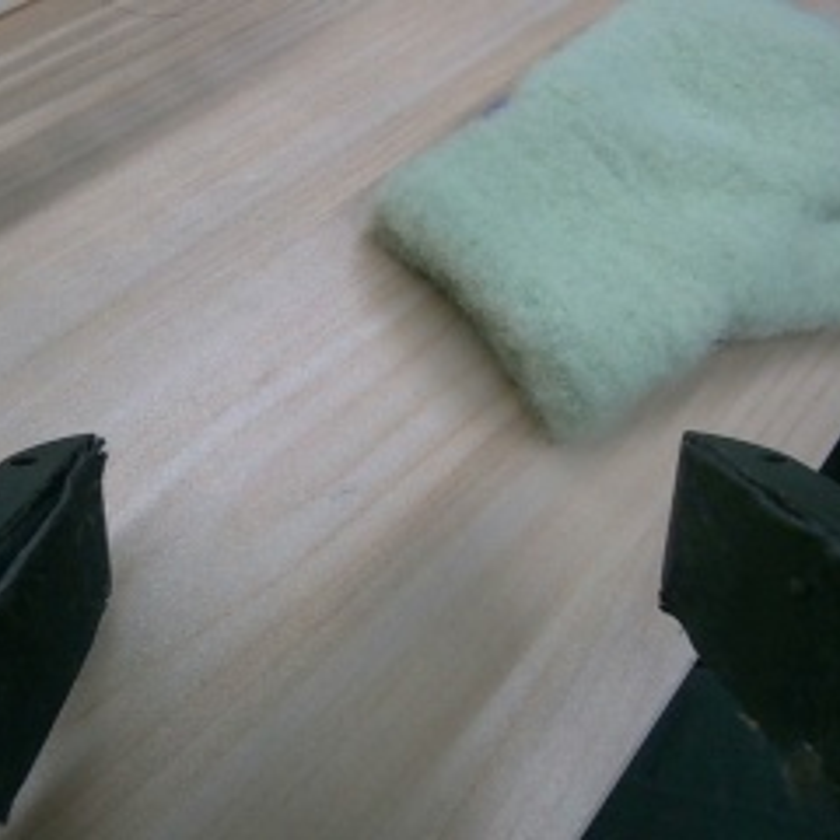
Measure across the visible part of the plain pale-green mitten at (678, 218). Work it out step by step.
True span ≈ 7.3 cm
Edges: (562, 50), (759, 335)
Span in pixels = sqrt((759 - 562)^2 + (335 - 50)^2) = 346 px
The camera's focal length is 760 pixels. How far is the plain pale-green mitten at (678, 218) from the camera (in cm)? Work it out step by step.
Distance from the camera = focal length * true span / span in pixels = 760 * 7.3 / 346 = 16.0 cm
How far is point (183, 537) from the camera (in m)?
0.11
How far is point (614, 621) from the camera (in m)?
0.11
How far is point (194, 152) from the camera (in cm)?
14.1
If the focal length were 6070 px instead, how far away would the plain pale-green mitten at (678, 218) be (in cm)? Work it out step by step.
Distance from the camera = focal length * true span / span in pixels = 6070 * 7.3 / 346 = 128.1 cm
